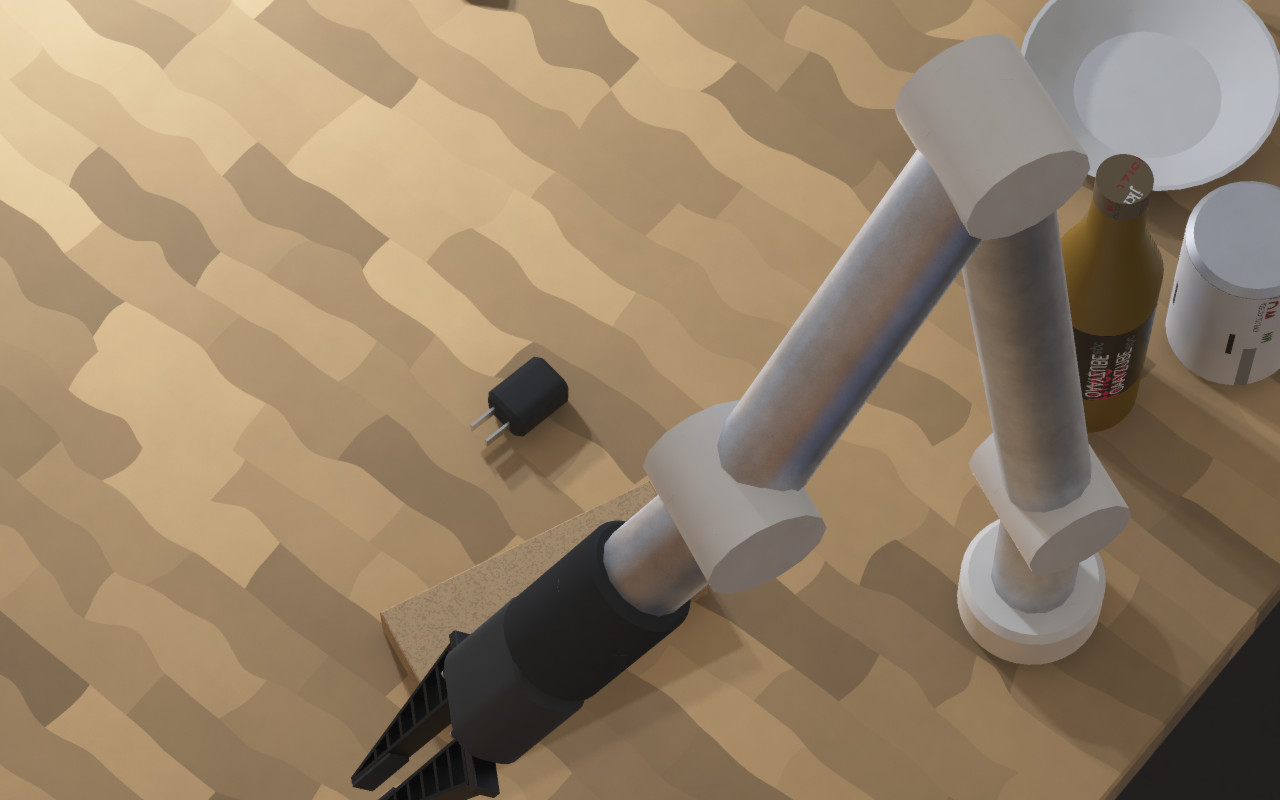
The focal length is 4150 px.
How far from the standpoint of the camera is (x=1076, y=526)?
6.973 feet

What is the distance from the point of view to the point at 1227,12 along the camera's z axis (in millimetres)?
2435

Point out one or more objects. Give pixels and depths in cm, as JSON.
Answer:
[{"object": "can", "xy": [1229, 286], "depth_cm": 224.9}, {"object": "plate", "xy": [1160, 82], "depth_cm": 243.1}]

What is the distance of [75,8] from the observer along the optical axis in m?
2.464

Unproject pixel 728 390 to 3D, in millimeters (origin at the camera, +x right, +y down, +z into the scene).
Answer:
(50, -5, 2344)

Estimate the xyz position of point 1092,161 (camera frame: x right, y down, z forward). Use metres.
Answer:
(0.261, -0.138, 2.392)

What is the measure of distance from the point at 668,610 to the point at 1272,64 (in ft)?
2.223

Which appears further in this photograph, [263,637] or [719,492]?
[263,637]

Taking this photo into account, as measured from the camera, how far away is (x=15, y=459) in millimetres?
2327

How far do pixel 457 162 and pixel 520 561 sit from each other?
0.271m

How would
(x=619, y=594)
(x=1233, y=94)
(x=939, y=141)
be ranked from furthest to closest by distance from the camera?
(x=1233, y=94) > (x=619, y=594) > (x=939, y=141)

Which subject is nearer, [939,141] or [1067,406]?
[939,141]

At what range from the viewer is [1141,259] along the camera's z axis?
86.17 inches

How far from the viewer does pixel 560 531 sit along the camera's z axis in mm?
2278

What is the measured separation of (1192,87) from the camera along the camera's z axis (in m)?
2.430

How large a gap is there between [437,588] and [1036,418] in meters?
0.405

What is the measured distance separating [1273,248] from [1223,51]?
0.215 metres

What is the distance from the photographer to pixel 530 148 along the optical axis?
241.8cm
